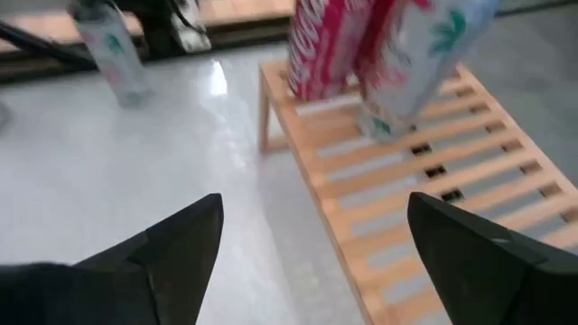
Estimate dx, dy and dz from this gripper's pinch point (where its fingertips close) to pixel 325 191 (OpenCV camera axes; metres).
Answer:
(0.022, 0.008, 0.156)

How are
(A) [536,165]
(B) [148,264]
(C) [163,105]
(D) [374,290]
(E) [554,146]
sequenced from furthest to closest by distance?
(E) [554,146], (C) [163,105], (A) [536,165], (D) [374,290], (B) [148,264]

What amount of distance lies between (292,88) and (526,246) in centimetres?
26.2

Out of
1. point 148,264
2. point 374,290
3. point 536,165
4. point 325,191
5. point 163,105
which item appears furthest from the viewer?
point 163,105

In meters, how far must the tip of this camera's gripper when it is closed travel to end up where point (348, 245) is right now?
0.146

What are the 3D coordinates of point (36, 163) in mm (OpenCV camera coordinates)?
(-375, 2, 431)

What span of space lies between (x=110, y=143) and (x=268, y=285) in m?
0.330

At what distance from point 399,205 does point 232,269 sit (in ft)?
0.762

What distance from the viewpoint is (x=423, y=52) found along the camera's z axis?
0.211 metres

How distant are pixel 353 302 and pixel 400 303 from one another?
17.1 centimetres

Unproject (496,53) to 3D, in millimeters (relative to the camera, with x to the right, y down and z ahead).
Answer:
(1476, -773, 2066)

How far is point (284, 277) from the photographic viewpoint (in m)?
0.382

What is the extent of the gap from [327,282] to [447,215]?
1.089 feet

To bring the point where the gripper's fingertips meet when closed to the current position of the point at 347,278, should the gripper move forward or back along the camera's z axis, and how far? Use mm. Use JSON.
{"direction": "forward", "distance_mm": 131}

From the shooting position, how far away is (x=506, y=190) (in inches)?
11.10

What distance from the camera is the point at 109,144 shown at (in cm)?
45.9

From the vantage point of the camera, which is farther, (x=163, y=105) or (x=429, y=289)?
(x=163, y=105)

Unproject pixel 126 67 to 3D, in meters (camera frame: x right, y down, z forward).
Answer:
(-0.237, -0.139, 0.426)

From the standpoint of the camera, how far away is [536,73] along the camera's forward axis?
1.989m

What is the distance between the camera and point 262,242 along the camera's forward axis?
0.403 m

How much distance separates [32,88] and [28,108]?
1.88 inches

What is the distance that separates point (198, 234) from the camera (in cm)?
8.3

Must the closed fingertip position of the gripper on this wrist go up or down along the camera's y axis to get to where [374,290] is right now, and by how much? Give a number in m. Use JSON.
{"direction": "down", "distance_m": 0.080}

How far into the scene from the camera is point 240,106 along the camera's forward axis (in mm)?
524

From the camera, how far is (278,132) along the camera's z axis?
50.0cm

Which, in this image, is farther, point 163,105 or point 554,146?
point 554,146

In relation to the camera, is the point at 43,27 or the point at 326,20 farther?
the point at 43,27
